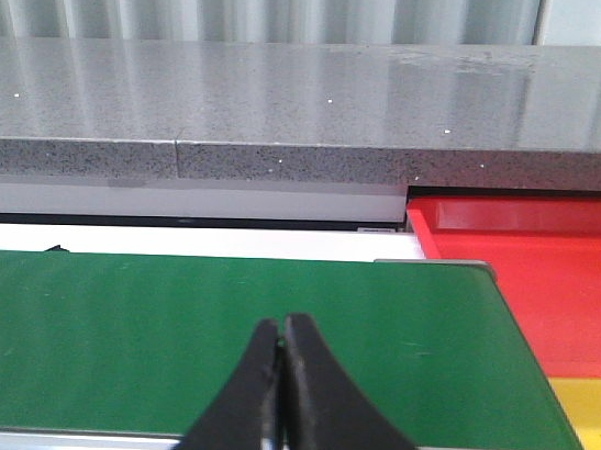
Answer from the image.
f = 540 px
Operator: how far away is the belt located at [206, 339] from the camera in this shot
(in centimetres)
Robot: Approximately 28.9 cm.
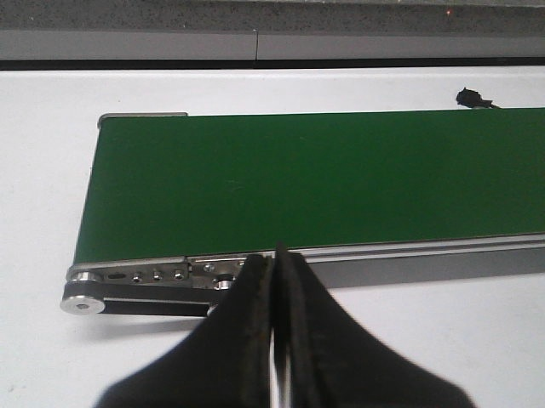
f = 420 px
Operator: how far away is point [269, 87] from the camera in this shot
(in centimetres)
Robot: Approximately 53.8 cm.
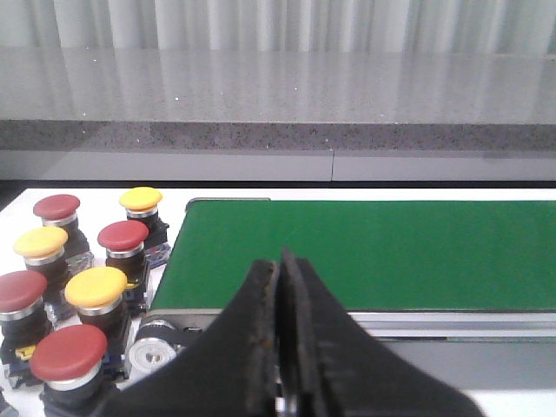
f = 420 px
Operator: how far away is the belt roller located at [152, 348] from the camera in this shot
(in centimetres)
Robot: Approximately 24.7 cm.
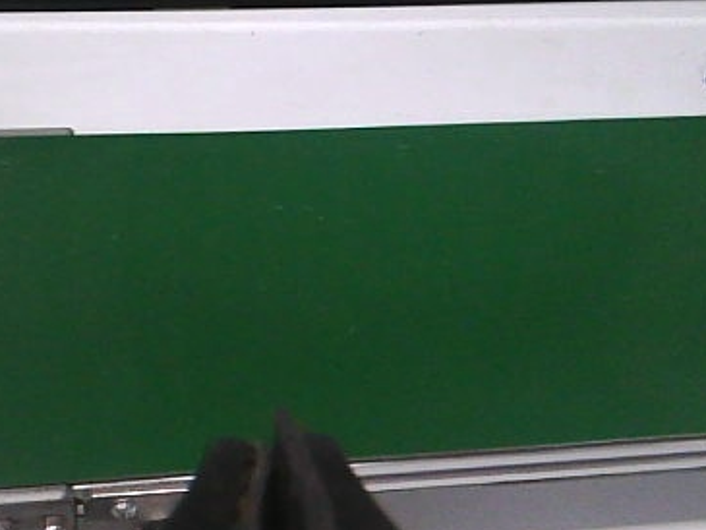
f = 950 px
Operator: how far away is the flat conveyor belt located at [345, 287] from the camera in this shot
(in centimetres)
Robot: Approximately 34.2 cm.
